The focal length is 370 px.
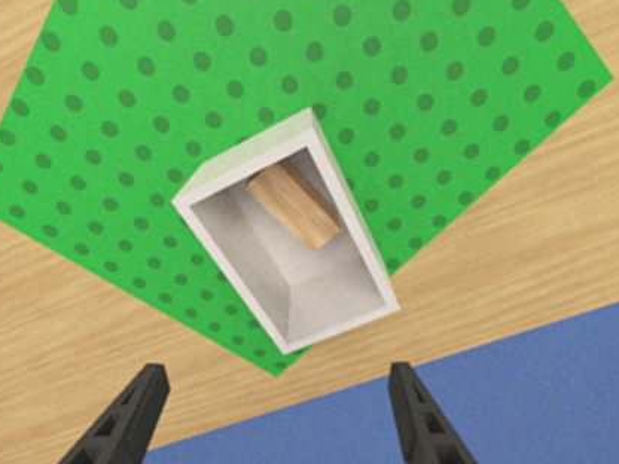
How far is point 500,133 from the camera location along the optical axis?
0.896 feet

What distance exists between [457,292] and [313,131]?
223mm

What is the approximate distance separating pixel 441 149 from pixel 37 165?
11.74 inches

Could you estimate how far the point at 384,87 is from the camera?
259mm

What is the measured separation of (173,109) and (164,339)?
8.58 inches

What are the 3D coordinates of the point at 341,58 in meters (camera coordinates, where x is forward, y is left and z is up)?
(0.251, -0.021, 0.113)

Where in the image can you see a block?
[295, 203]

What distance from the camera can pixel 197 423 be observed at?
0.415 m

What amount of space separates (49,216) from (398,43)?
28.9 cm

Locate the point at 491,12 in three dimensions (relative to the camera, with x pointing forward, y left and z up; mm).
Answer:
(240, -115, 137)

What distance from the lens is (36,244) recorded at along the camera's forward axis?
0.311 metres

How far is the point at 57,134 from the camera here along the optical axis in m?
0.270

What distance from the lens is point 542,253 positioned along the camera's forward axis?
32.2cm

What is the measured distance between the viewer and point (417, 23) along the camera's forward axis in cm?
24.2

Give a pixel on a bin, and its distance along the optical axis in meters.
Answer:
(273,256), 0.313 meters

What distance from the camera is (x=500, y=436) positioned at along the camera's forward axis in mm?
1385
